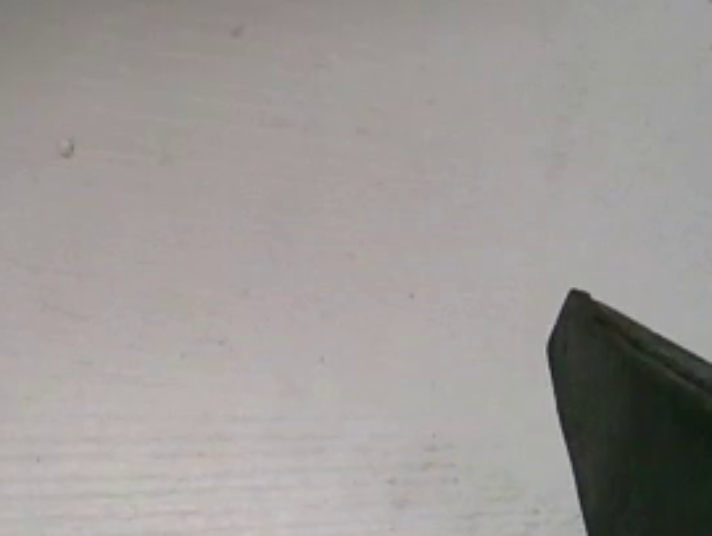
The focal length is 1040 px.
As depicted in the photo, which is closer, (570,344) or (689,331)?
(570,344)

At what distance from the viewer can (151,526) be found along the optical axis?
0.799 feet

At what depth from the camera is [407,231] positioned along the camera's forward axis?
10.03 inches

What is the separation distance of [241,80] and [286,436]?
0.285 ft

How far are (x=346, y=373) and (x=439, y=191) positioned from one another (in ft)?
0.162

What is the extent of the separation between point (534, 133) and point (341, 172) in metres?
0.053

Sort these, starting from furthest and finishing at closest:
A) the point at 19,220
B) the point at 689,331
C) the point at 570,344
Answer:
the point at 689,331 → the point at 19,220 → the point at 570,344

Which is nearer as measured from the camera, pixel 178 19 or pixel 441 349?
pixel 178 19

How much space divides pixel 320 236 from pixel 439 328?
0.042 meters

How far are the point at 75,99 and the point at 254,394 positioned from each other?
0.082 metres

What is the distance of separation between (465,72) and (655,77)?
2.24 inches

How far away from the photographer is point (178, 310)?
233mm

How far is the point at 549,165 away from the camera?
0.884ft

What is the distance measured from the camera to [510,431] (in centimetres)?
28.4

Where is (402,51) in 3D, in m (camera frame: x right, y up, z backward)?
(0.010, 0.051, -0.242)

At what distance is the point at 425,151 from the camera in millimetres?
252

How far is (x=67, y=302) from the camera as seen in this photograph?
22.0 cm

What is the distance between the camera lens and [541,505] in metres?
0.295

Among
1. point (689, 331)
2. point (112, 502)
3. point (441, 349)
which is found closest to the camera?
point (112, 502)

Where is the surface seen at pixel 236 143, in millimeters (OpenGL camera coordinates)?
(-27, 28, -229)

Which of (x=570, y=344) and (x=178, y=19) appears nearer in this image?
(x=570, y=344)

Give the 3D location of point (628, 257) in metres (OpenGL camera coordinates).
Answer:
(0.071, 0.004, -0.288)

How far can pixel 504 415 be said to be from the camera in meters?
0.282
